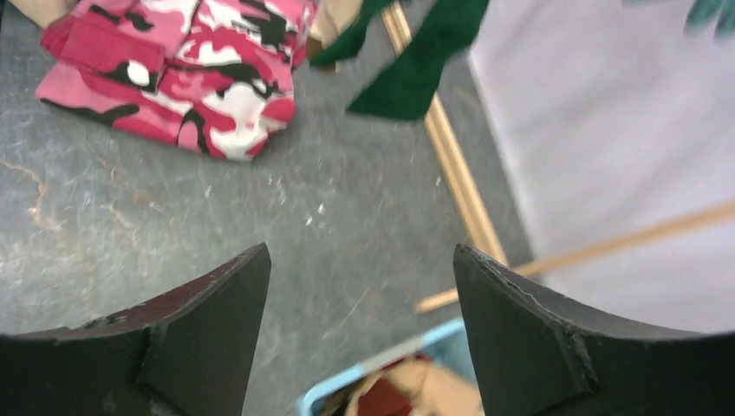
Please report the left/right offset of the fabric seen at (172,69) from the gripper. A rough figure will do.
24 cm left, approximately.
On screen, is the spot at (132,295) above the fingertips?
No.
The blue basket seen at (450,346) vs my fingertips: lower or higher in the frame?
The blue basket seen at (450,346) is lower in the frame.
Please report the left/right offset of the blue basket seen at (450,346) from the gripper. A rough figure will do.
11 cm right, approximately.
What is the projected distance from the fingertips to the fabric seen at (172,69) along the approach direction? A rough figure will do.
34 cm forward.
